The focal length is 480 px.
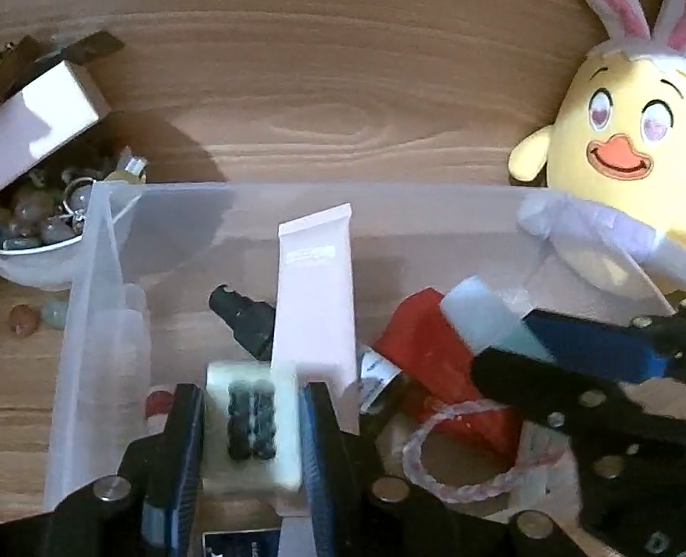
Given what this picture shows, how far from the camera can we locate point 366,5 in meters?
0.261

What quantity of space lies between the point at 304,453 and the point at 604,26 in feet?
1.221

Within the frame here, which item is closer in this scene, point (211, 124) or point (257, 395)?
point (257, 395)

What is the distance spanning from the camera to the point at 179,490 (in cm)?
7.7

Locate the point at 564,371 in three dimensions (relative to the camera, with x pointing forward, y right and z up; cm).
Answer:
(13.2, 6.8, -2.7)

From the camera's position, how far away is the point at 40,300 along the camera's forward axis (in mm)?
221

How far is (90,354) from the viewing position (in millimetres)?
129

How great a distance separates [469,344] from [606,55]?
0.252 m

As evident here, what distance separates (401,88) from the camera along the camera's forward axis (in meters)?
0.306

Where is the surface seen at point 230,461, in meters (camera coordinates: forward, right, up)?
(0.108, -0.026, -0.045)

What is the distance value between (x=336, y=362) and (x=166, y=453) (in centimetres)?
8.8

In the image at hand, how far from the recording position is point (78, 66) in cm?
19.8

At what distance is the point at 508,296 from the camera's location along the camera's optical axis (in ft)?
0.983

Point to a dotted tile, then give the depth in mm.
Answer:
[252,435], 111 mm

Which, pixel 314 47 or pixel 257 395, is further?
pixel 314 47

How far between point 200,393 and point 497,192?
0.635 feet

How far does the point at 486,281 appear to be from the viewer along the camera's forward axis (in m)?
0.293
